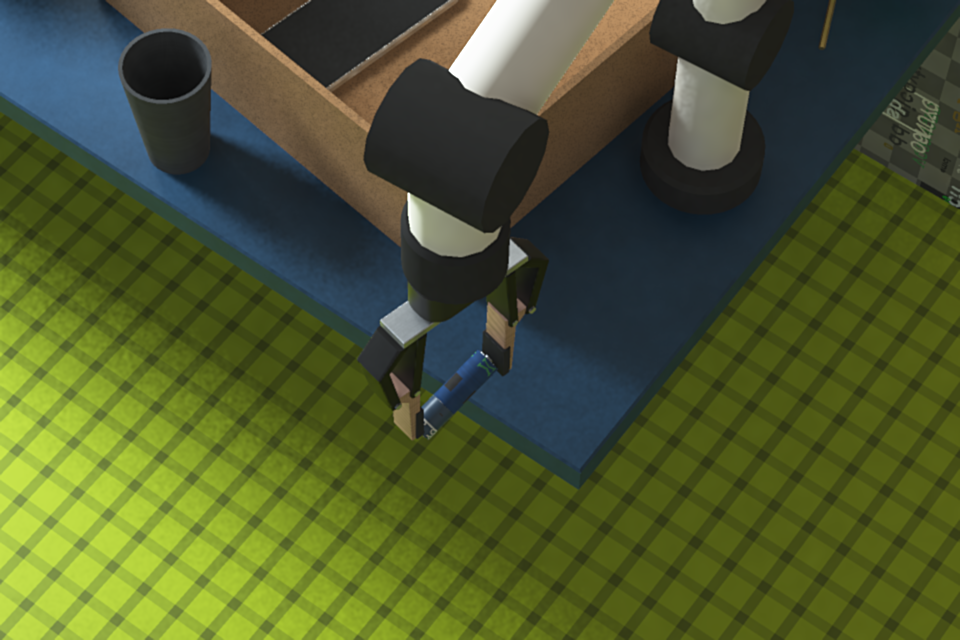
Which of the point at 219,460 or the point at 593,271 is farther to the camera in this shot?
the point at 219,460

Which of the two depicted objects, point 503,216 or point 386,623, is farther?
point 386,623

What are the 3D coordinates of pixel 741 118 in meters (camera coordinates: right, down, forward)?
(0.194, -0.149, 1.841)

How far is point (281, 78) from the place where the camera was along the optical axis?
72.41 inches

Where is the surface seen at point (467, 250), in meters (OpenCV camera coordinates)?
(-0.007, -0.040, 1.429)

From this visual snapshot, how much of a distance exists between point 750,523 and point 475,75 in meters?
1.142

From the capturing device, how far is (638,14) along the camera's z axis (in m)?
1.992

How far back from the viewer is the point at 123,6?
197.9 cm

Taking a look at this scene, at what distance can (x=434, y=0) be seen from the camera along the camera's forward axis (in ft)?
6.521

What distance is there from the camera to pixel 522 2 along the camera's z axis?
1.389 m

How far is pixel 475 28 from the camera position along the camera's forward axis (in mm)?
1984

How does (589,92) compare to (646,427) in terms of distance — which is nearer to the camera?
(589,92)

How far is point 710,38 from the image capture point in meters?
1.734

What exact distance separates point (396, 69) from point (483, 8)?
0.092 metres

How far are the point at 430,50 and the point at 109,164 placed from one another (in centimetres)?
27.0

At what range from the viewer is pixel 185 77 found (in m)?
1.887

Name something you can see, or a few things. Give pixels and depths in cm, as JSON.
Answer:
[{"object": "battery", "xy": [456, 392], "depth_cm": 160.5}]

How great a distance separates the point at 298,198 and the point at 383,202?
0.282 ft
